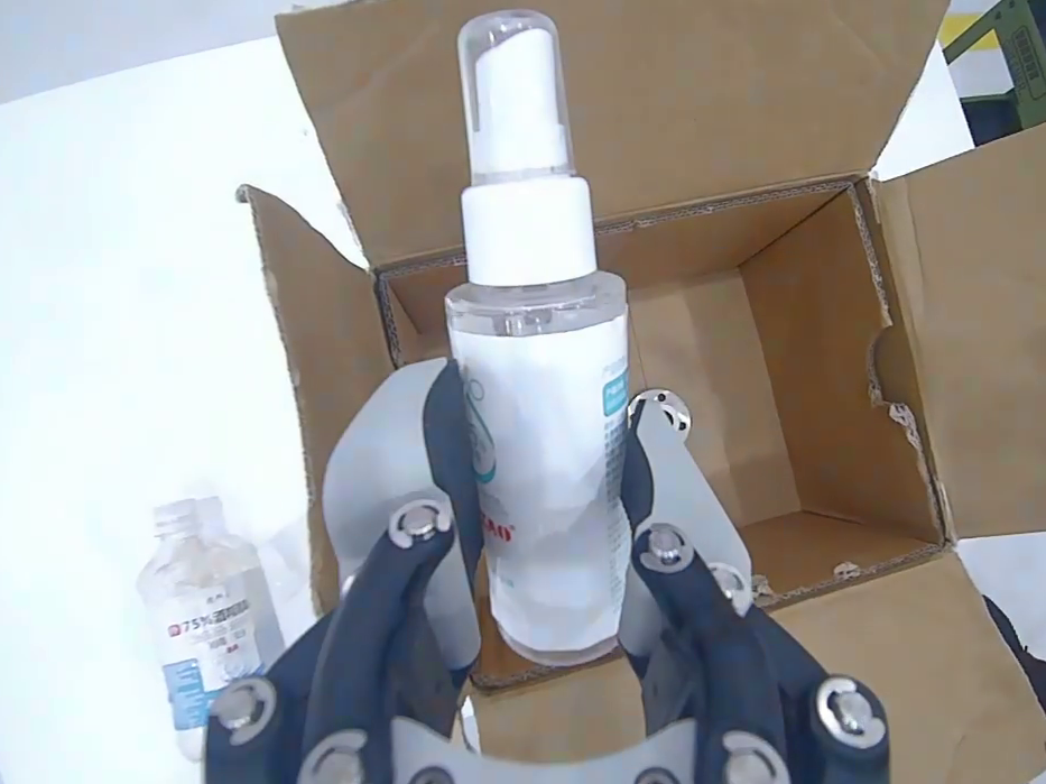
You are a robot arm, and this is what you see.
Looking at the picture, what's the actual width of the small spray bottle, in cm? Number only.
4

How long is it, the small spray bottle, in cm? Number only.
14

